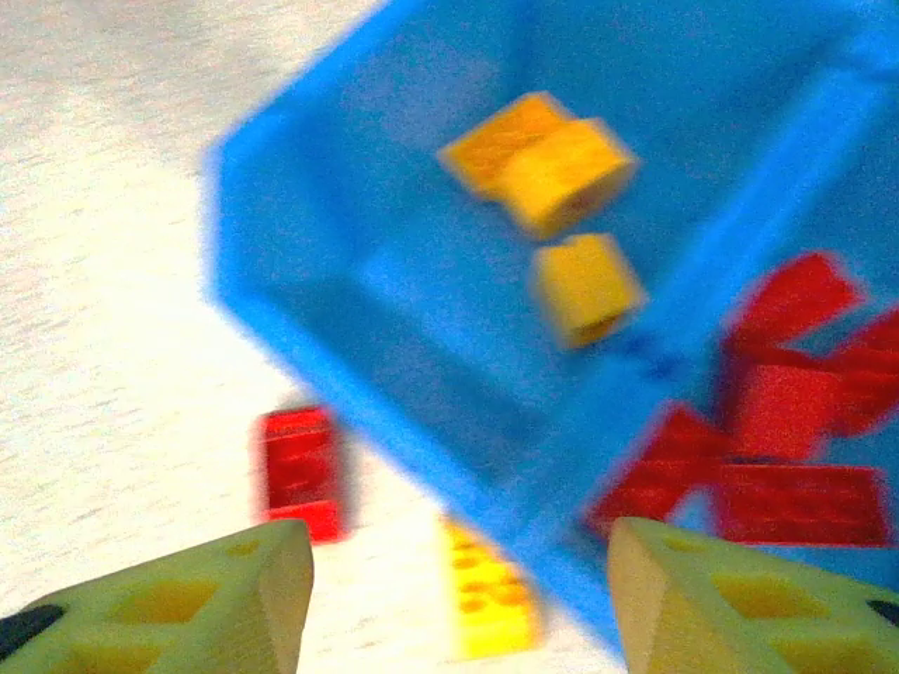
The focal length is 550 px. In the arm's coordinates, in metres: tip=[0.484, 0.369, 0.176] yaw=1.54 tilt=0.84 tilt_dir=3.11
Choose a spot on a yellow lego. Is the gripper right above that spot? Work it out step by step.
Yellow lego: at (489, 590)
Going straight down, the gripper lands at: (459, 557)
Offset right in the picture ~ 0.011 m
Offset up in the picture ~ -0.013 m
Picture right, in the arm's axes = (cos(yaw), sin(yaw)) = (cos(1.54), sin(1.54)) = (0.031, 1.000)
Picture up, in the arm's axes = (-sin(yaw), cos(yaw)) = (-1.000, 0.031)
Move = offset right * picture right + offset up * picture up = 0.011 * (0.031, 1.000) + (-0.013) * (-1.000, 0.031) = (0.013, 0.011) m
Goal = tip + move = (0.484, 0.369) + (0.013, 0.011) = (0.497, 0.380) m
Length of the move = sqrt(0.013**2 + 0.011**2) = 0.017 m
Lined up (within 0.02 m)? 0.017 < 0.02, so yes
